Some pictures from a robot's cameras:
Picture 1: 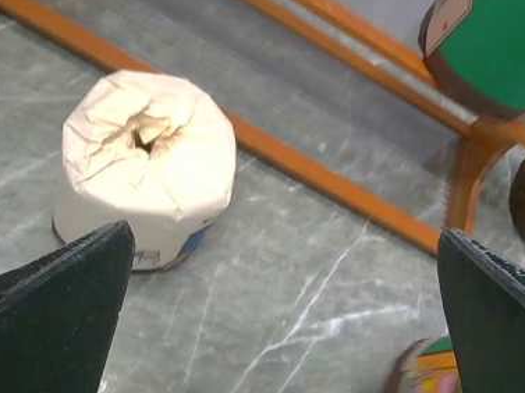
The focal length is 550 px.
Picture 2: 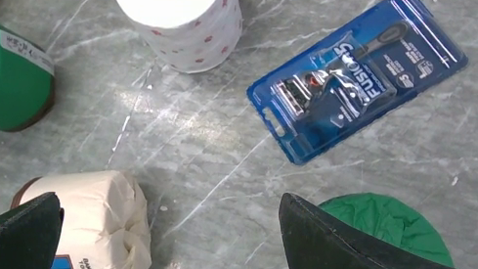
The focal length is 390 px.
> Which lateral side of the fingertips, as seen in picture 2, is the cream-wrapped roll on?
left
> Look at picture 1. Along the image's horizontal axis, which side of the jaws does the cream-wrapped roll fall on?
left
